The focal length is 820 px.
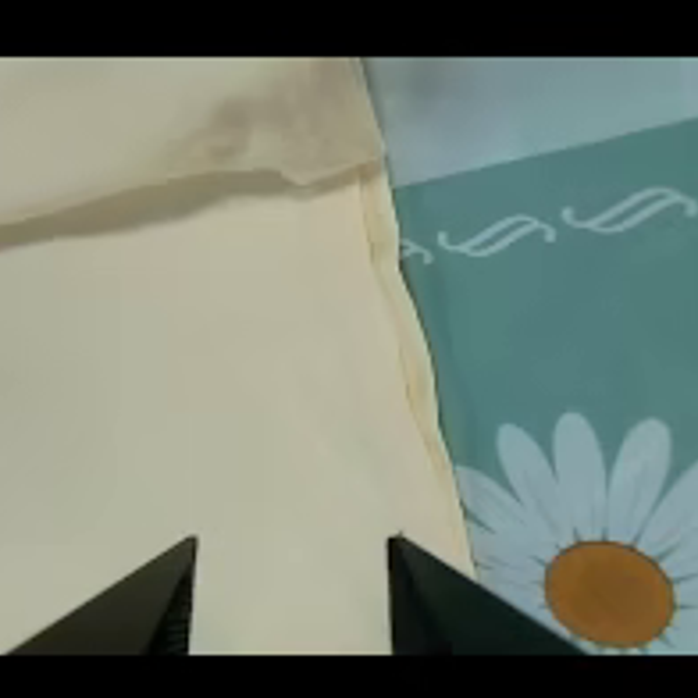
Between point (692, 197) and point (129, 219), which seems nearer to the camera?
point (692, 197)

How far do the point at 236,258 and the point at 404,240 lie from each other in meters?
0.06

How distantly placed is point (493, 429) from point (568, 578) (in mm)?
54

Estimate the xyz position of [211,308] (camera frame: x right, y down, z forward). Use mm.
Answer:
(-47, -14, 278)

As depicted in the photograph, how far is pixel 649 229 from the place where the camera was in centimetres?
22.1

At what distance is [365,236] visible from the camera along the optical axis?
0.25 meters

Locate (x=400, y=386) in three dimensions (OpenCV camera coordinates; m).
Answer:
(0.016, 0.012, 0.260)

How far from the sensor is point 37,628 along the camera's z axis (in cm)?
37.2

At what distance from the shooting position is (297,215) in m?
0.26

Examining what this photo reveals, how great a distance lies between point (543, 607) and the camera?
0.868ft

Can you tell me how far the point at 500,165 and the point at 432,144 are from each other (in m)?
0.02

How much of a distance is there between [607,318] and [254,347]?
11.2 cm

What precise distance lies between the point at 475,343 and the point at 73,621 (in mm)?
147

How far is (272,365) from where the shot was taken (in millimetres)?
276

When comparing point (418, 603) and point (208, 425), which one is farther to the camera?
point (208, 425)

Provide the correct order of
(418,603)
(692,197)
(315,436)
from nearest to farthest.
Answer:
(418,603) < (692,197) < (315,436)

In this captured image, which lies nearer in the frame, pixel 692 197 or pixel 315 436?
pixel 692 197

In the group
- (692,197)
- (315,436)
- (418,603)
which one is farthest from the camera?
(315,436)

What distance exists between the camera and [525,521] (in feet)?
0.85

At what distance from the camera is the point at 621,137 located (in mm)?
217

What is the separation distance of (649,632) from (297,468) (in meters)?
0.12

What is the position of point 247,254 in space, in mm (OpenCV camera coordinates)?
(-33, -31, 267)

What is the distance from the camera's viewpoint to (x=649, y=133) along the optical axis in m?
0.21
